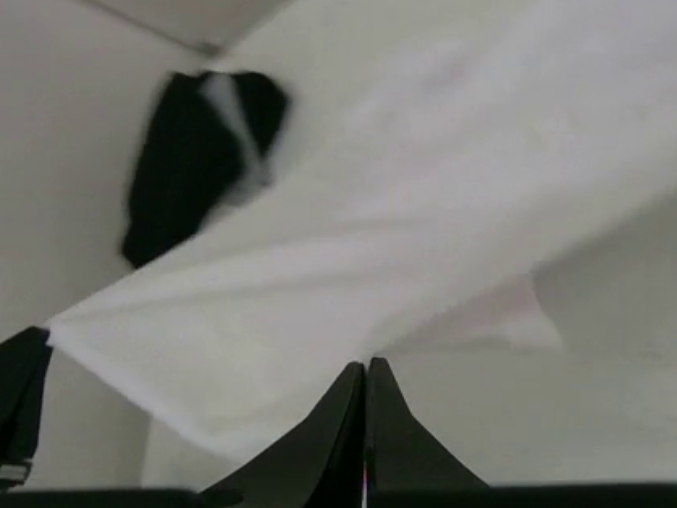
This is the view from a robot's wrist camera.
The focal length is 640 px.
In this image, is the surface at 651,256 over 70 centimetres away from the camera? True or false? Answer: false
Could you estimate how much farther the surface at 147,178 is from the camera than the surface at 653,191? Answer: Around 37.6 centimetres, I think.
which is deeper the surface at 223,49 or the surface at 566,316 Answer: The more distant is the surface at 223,49.
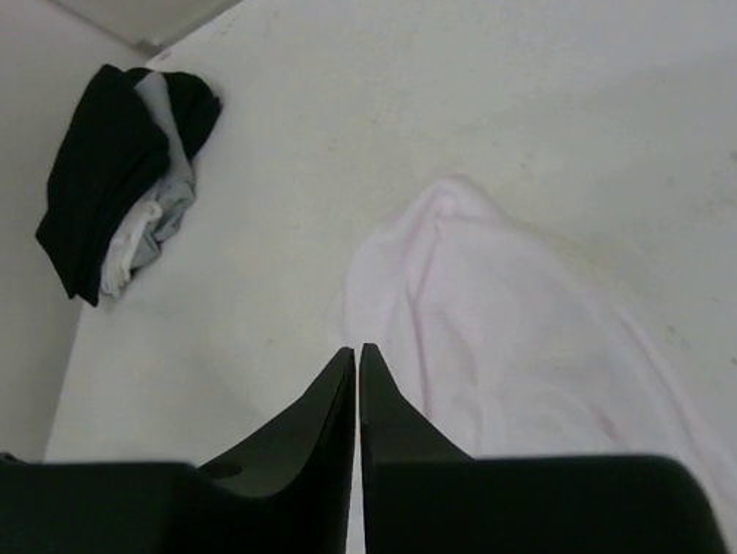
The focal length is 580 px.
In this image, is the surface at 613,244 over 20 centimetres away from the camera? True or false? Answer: true
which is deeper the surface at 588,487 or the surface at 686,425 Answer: The more distant is the surface at 686,425.
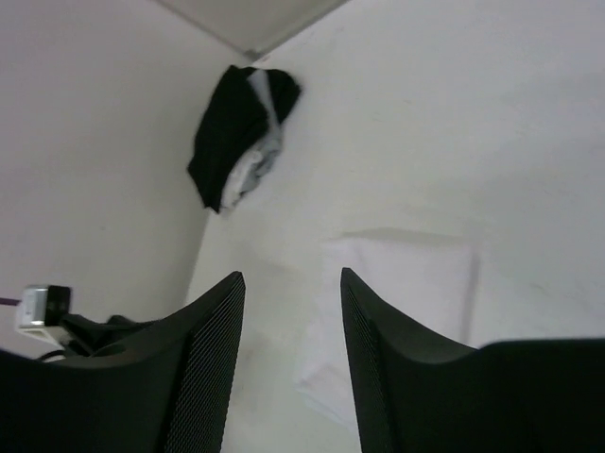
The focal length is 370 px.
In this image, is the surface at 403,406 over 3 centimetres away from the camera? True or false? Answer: true
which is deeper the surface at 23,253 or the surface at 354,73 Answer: The more distant is the surface at 23,253.
